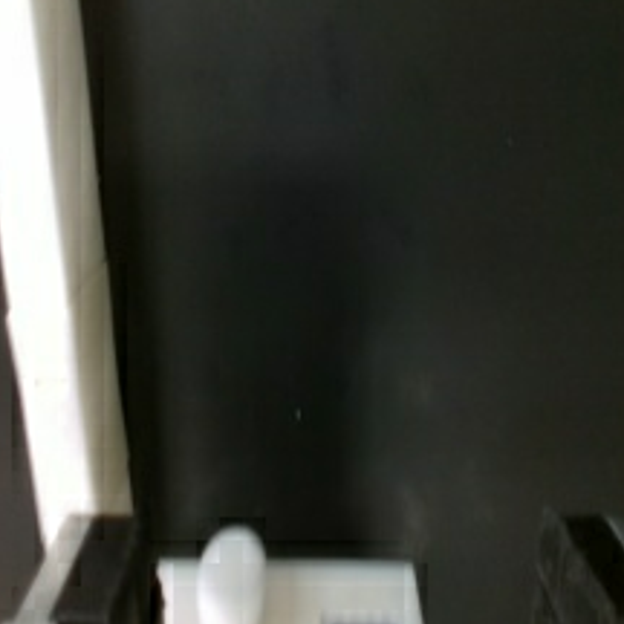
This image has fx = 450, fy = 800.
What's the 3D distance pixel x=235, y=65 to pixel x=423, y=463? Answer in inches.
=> Around 4.9 inches.
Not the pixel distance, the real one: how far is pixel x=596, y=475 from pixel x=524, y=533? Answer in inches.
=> Around 1.4 inches.
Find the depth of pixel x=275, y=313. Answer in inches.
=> Around 7.6 inches.
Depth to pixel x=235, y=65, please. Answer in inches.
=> Around 6.8 inches.
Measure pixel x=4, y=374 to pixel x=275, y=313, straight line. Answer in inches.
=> Around 4.7 inches.
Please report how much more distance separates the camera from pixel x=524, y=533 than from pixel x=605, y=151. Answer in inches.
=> Around 1.4 inches.
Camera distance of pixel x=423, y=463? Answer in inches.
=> Around 8.1 inches.
